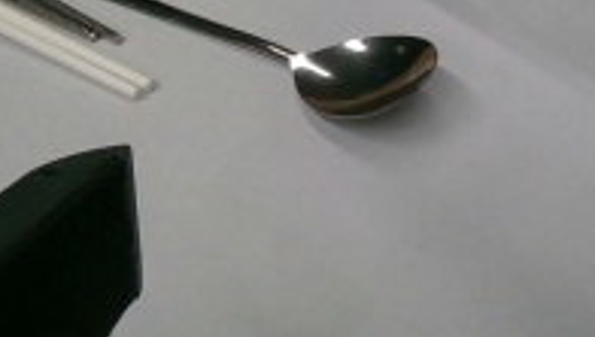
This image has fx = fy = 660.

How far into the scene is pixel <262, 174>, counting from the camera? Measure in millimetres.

190 millimeters

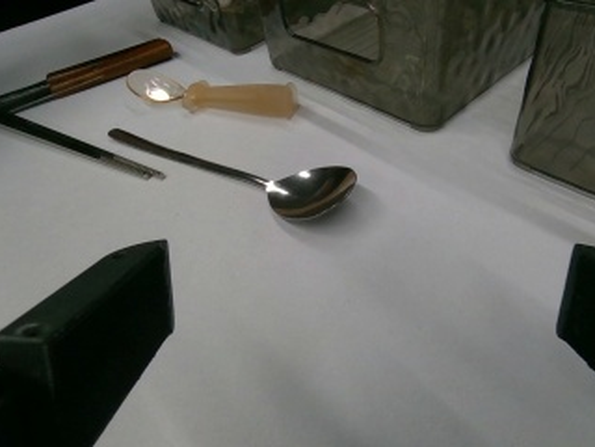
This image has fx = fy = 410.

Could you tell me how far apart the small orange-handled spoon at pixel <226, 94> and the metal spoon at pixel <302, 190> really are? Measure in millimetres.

114 millimeters

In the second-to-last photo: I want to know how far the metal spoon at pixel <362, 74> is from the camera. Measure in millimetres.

192 millimeters

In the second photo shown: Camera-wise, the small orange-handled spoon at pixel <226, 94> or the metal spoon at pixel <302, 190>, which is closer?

The metal spoon

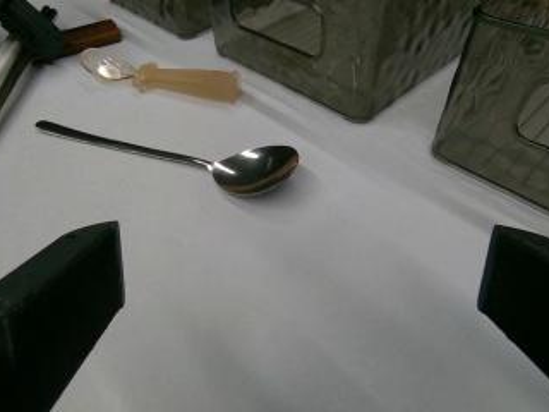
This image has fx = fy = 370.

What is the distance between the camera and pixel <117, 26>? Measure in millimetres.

323 millimeters

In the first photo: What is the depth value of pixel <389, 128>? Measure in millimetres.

194 millimeters

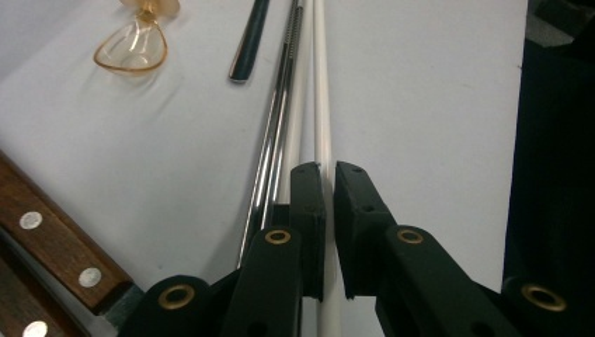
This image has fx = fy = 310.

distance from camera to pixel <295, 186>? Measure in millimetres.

86 millimeters

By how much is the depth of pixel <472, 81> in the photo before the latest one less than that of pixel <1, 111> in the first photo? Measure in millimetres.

50 millimeters

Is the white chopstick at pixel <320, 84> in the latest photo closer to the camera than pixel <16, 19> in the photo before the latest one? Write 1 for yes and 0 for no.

1

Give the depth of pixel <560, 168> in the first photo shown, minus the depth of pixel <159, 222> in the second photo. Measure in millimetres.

-33 millimeters

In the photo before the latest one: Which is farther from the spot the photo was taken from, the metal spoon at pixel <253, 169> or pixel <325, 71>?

Pixel <325, 71>

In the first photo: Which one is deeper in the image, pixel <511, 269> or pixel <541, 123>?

Pixel <541, 123>

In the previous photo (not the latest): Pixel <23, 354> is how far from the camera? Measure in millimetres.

54 millimeters

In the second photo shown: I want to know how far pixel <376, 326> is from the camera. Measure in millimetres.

148 millimeters

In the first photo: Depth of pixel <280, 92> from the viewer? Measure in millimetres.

210 millimeters

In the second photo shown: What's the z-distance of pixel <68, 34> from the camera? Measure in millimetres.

431 millimeters

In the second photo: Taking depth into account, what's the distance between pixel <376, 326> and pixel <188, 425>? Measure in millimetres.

73 millimeters

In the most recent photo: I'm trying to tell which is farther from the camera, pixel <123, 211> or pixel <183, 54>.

Pixel <183, 54>

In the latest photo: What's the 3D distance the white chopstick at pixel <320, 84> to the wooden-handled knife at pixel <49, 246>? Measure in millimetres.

123 millimeters

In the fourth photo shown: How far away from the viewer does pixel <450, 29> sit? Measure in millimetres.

188 millimeters

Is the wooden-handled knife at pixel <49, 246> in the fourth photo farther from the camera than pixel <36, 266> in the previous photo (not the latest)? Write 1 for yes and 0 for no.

1

